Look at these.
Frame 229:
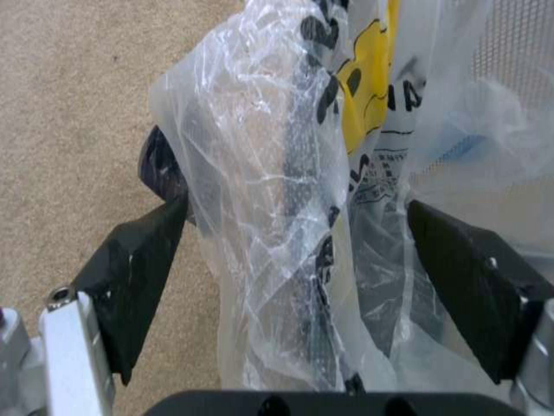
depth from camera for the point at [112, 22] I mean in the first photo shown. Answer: 39.2 cm
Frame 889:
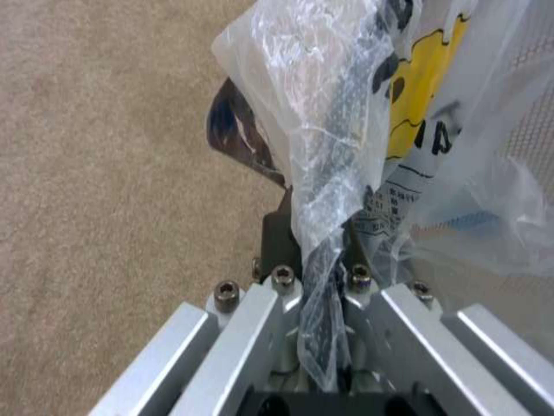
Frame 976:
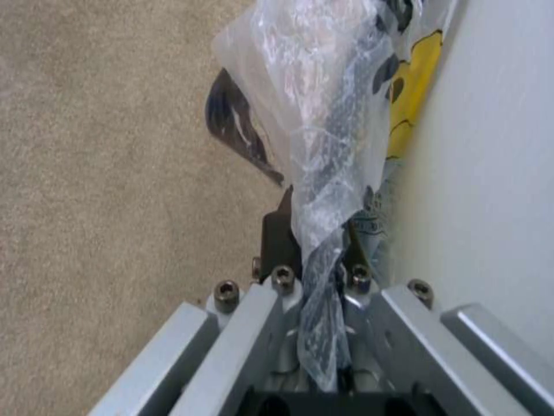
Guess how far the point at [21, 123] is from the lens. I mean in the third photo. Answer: 33.1 cm
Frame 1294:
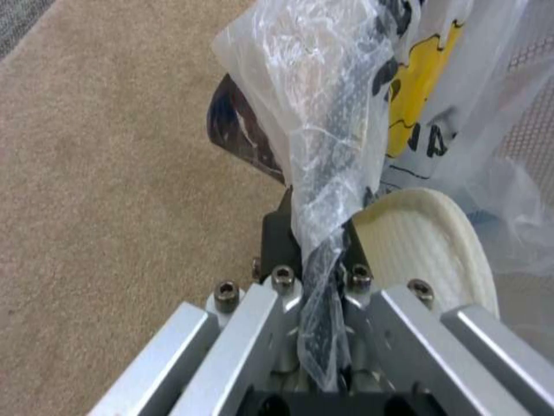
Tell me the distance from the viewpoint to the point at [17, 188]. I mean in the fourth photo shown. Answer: 32.8 cm
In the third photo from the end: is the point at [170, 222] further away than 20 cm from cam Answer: Yes
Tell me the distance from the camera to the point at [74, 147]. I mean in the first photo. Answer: 34.9 cm
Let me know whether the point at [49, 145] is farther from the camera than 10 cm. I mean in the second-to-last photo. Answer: Yes
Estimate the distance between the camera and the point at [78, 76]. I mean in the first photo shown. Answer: 37.2 cm
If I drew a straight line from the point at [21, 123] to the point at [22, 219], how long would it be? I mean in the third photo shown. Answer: 8.7 cm
